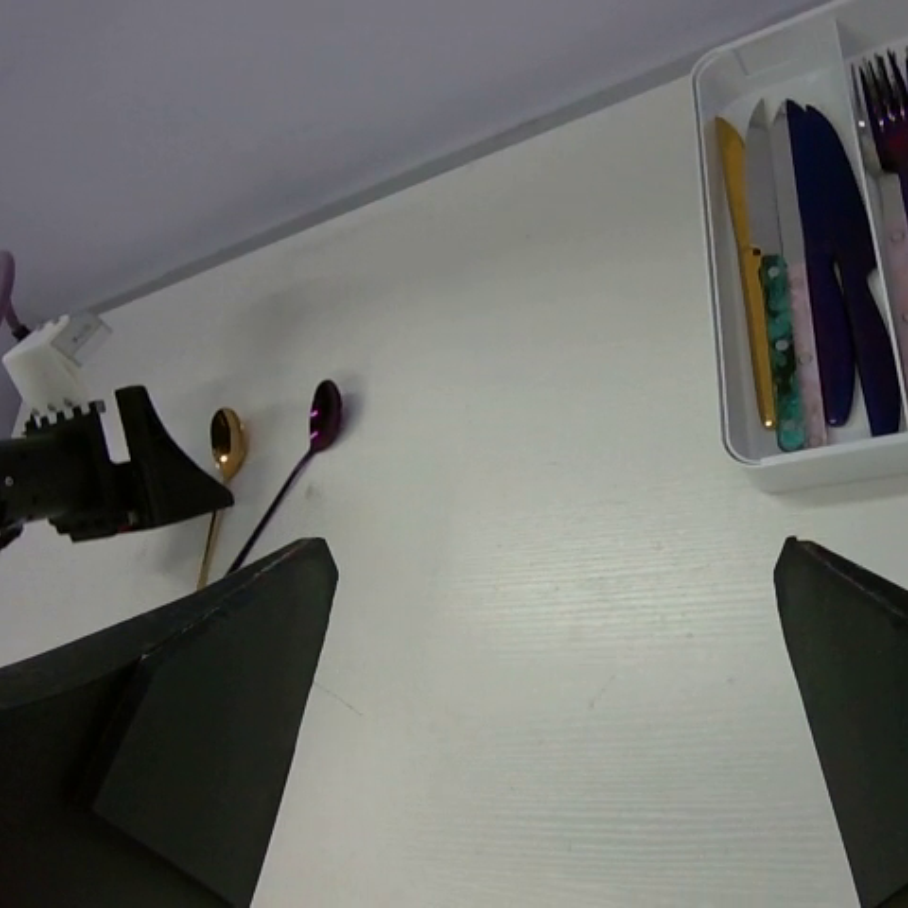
Which way the white tray near (x=803, y=57) moves to reach the purple spoon near (x=326, y=398), left or right in the image: left.
Sliding the purple spoon near (x=326, y=398) over to the white tray near (x=803, y=57) would move it in the image in this vertical direction: up.
